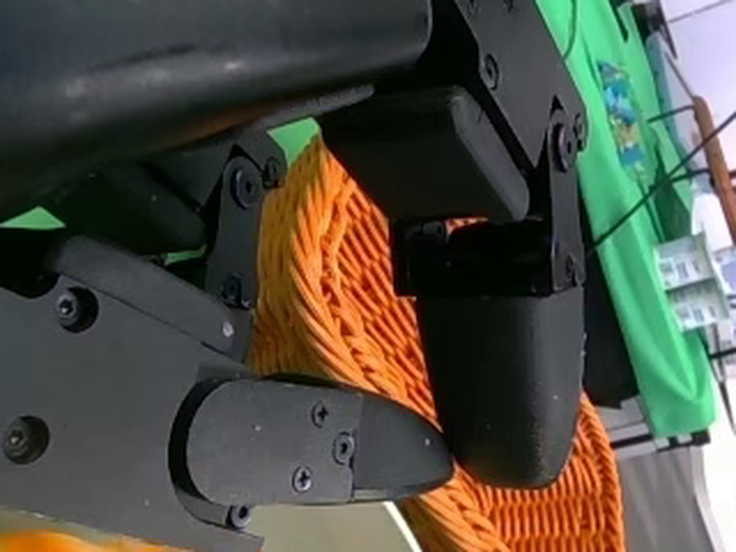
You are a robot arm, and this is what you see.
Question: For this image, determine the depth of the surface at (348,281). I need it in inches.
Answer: Looks like 17.0 in.

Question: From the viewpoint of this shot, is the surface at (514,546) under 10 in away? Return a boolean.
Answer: false

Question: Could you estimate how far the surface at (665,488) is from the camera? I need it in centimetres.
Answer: Maybe 106.8 cm.

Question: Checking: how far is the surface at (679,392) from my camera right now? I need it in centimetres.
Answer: Close to 96.5 cm.

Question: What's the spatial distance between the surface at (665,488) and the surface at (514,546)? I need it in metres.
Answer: 0.657 m or so.

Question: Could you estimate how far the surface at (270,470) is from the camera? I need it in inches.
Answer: Its depth is about 4.5 in.

